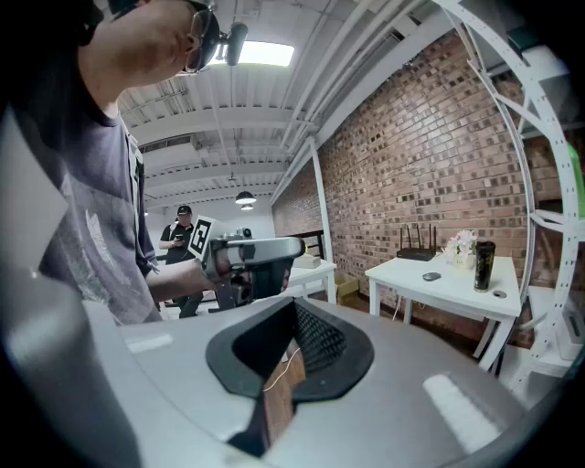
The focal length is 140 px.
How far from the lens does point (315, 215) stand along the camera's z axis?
2.665 metres

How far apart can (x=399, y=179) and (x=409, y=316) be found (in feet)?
4.135

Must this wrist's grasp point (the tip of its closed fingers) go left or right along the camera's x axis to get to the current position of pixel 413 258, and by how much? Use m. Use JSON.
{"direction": "right", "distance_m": 0.833}

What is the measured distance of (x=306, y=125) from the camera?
1.830 m

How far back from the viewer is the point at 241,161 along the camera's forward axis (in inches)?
131.43

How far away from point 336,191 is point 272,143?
1.861m

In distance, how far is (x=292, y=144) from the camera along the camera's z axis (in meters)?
2.350

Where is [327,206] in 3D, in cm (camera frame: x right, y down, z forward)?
(55.2, -41.9, 225.0)

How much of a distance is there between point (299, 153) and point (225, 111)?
1.559 m

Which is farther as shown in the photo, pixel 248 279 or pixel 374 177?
pixel 374 177

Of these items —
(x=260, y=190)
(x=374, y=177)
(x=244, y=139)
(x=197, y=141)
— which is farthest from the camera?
(x=260, y=190)

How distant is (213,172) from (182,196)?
215.0 centimetres

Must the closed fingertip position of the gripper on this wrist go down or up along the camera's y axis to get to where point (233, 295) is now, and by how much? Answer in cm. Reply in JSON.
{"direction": "down", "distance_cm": 3.6}

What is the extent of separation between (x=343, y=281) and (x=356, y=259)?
0.348 metres

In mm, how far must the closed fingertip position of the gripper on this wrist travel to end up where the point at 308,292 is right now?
2149

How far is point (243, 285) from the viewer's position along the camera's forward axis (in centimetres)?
17.2

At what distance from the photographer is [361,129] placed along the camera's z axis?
1273 mm

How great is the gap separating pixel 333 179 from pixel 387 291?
1.664 m

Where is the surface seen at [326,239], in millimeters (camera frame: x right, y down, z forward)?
(499, 137, 2107)

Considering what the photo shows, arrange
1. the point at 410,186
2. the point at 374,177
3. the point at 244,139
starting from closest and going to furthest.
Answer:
1. the point at 410,186
2. the point at 374,177
3. the point at 244,139

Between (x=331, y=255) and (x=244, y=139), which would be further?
(x=244, y=139)

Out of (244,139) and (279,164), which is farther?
(279,164)

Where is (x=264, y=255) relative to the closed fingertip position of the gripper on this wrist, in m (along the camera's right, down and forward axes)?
(-0.028, -0.025, 0.050)

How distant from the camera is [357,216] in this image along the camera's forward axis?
1.620m

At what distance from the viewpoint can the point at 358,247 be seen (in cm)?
166.7

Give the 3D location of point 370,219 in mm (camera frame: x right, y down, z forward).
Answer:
(852, -127, 1431)

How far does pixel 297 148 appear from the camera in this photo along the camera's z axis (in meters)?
2.689
